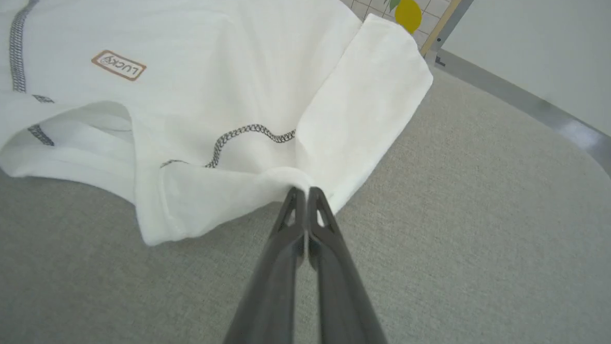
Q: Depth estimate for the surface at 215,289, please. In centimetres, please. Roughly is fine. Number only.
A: 16
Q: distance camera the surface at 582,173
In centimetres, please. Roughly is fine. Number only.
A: 31
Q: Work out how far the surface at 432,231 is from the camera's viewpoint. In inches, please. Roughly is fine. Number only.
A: 8
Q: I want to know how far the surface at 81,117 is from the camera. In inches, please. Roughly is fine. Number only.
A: 7
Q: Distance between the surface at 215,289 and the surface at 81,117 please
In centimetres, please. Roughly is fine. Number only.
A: 16
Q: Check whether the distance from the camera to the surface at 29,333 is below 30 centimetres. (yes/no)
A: yes
